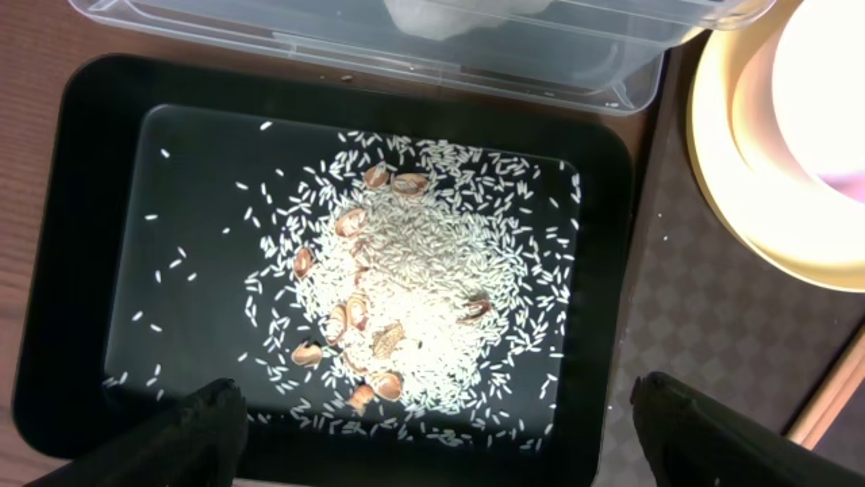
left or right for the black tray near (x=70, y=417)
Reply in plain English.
Hmm, left.
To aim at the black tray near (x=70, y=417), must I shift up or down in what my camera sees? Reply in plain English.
I'd say down.
